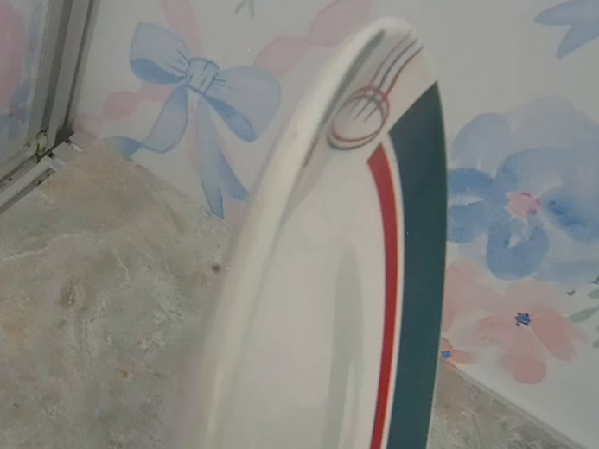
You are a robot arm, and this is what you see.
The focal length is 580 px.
Prompt: Distance of pixel [92, 316] from the lens, in mm?
Response: 403

Prompt: What's the difference between how far pixel [474, 329] is and how far pixel [48, 440] is from the camera, in mm?
Response: 239

Prompt: Less than 100 millimeters between the lens and pixel [351, 252]? Reply YES or NO.
Response: NO

Prompt: Can you tell how far pixel [564, 368] is from the camera, in mm?
Response: 561

Prompt: Estimate the distance that separates pixel [48, 440] and pixel [22, 77]. Answer in mm.
Response: 317

Prompt: What's the camera's distance to pixel [90, 147], in mm?
Response: 526

Prompt: i need the depth for pixel [22, 77]
Answer in mm.
Response: 490

